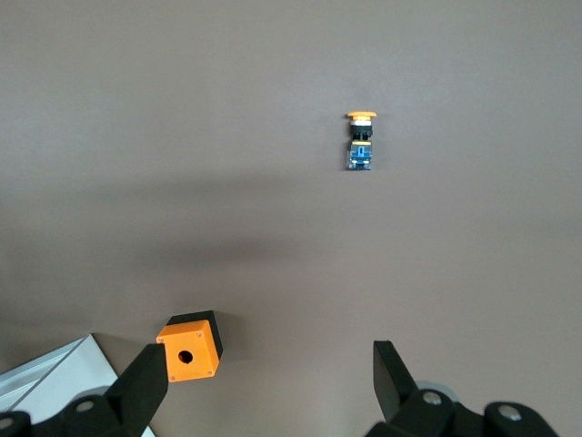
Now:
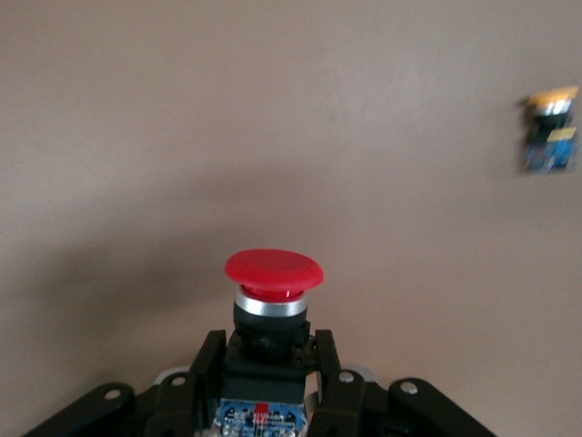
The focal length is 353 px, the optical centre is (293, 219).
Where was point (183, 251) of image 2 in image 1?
[87, 188]
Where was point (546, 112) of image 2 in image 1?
[355, 122]
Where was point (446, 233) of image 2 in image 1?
[284, 205]
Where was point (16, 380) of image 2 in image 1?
out of view
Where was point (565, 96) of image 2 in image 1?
[370, 114]
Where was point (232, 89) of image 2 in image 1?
[135, 72]
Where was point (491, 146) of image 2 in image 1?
[323, 144]
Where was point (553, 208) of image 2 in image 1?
[367, 199]
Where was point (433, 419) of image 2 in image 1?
on the gripper
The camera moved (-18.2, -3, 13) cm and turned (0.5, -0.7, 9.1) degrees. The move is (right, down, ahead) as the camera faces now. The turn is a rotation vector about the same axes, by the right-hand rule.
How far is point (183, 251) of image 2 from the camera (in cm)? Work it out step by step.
Match in image 1: (87, 188)
Lens distortion: small
Without the rotation = (87, 188) rotated by (-0.5, 0.7, -9.1) degrees = (91, 224)
Parallax in x = 91 - 183 = -92 px
Pixels from centre = 91 - 293 = -202 px
Depth = (focal length * move right - pixels from centre * move ahead) / parallax = (353 * (-18.2) - (-202) * 13) / (-92) = (-6424.6 - (-2626)) / (-92) = -3798.6 / (-92) = 41.3 cm
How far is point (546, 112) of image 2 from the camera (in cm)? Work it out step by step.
Match in image 1: (355, 122)
Lens distortion: small
Without the rotation = (355, 122) rotated by (-0.5, 0.7, -9.1) degrees = (343, 116)
Parallax in x = 343 - 546 = -203 px
Pixels from centre = 343 - 293 = 50 px
Depth = (focal length * move right - pixels from centre * move ahead) / parallax = (353 * (-18.2) - 50 * 13) / (-203) = (-6424.6 - 650) / (-203) = -7074.6 / (-203) = 34.9 cm
